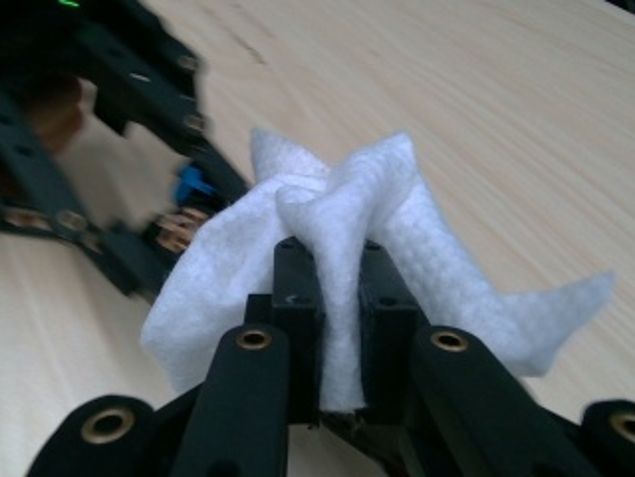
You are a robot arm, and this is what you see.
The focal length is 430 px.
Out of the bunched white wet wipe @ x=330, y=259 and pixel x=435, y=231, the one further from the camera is pixel x=435, y=231.
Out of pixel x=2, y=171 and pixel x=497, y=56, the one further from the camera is pixel x=497, y=56.
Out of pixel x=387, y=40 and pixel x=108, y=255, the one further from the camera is pixel x=387, y=40.
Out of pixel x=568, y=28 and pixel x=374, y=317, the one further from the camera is pixel x=568, y=28.
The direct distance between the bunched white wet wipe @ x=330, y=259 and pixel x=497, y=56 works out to thirty-two centimetres.
